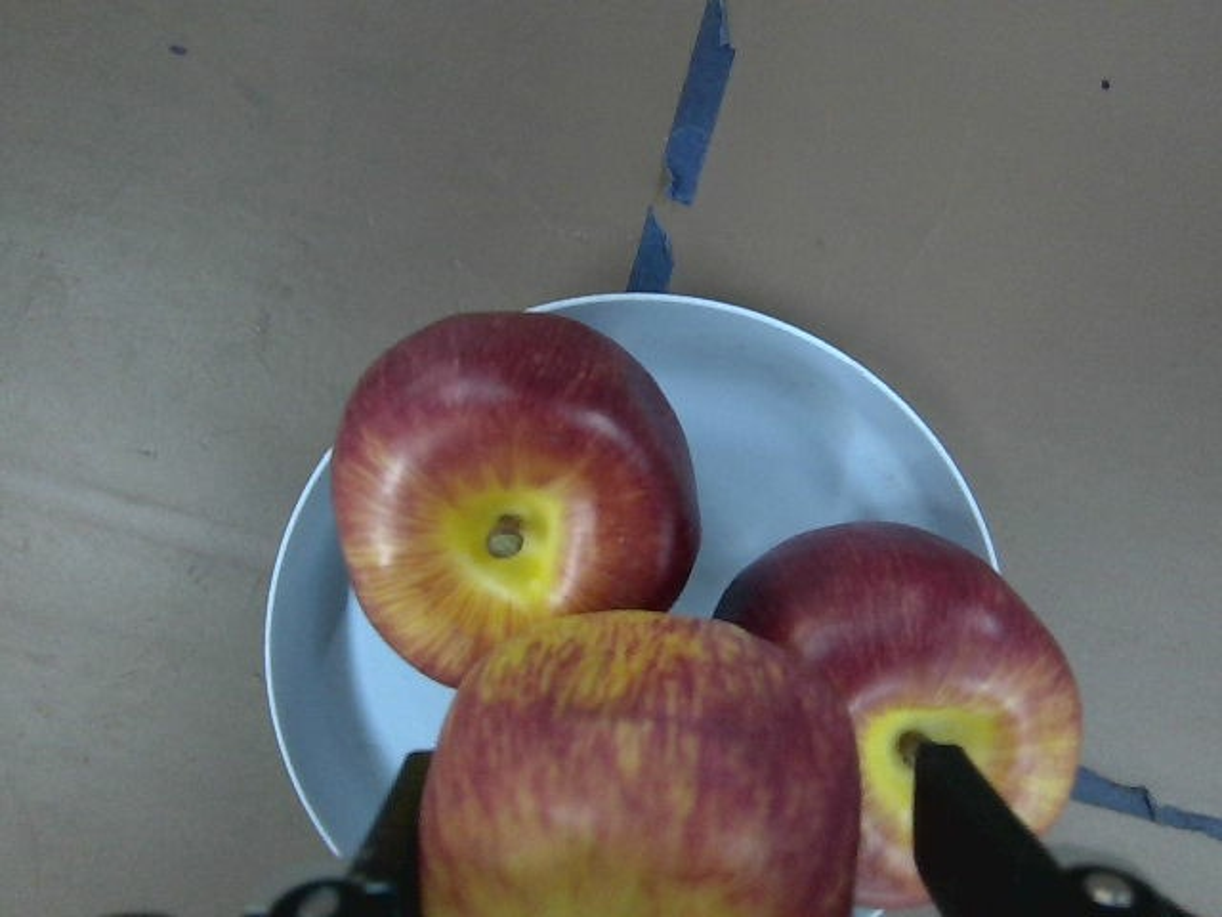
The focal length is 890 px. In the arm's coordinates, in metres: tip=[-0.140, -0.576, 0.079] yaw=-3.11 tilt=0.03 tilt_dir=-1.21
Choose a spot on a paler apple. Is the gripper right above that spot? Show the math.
Paler apple: pixel (638, 763)
Spot straight below the gripper: (662, 647)
Offset right in the picture ≈ -0.007 m
Offset up in the picture ≈ 0.021 m, ignoring height (the point only appears below the landing spot because of the viewpoint)
Picture right, in the arm's axes = (cos(yaw), sin(yaw)) = (cos(-3.11), sin(-3.11)) = (-1.000, -0.032)
Picture up, in the arm's axes = (-sin(yaw), cos(yaw)) = (0.032, -1.000)
Move = offset right · picture right + offset up · picture up = -0.007 · (-1.000, -0.032) + 0.021 · (0.032, -1.000) = (0.008, -0.021) m
New position = tip + move = (-0.140, -0.576) + (0.008, -0.021) = (-0.132, -0.597) m
Distance to move = √(0.008² + (-0.021)²) = 0.022 m
Lined up (within 0.02 m)? 0.022 ≥ 0.02, so no
